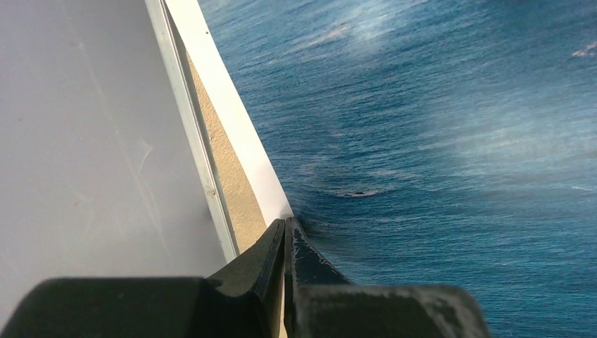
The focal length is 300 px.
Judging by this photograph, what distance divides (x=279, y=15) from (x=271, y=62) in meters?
0.016

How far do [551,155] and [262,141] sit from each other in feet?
0.335

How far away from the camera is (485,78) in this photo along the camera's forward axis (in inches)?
3.56

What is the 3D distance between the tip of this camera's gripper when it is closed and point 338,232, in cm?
2.7

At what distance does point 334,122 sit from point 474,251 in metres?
0.076

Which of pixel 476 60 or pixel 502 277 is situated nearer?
pixel 476 60

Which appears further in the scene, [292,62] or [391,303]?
[292,62]

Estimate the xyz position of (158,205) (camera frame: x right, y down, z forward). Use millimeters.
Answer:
(-90, 21, 188)

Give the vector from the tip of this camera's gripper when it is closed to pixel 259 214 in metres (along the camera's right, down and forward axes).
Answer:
(-0.014, -0.004, 0.003)

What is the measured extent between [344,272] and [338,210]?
0.115ft

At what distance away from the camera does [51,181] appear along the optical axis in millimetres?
132

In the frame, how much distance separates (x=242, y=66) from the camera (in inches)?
4.52

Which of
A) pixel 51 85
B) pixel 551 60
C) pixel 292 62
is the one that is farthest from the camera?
pixel 51 85

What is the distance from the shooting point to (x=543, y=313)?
12.3 cm

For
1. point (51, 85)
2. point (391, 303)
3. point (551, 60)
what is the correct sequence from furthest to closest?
point (51, 85) → point (551, 60) → point (391, 303)

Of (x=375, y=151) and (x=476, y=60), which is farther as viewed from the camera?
(x=375, y=151)

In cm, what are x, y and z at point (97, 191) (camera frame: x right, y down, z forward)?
(-10.4, 1.0, 15.2)

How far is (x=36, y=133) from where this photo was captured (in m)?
0.126

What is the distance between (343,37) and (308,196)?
0.216ft

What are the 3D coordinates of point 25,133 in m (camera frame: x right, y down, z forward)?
(-0.114, -0.016, 0.123)

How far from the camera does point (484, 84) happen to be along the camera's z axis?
9.1 centimetres

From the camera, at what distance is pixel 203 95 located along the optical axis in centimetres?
13.2

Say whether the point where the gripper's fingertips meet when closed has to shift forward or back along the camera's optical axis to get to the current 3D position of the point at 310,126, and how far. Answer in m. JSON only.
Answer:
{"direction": "back", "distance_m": 0.031}

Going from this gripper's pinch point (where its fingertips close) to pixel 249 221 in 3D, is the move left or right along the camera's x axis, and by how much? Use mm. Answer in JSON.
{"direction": "left", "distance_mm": 20}

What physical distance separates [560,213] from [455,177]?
0.118 ft

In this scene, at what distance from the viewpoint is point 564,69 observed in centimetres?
8.3

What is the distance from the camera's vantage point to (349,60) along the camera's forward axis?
101 mm
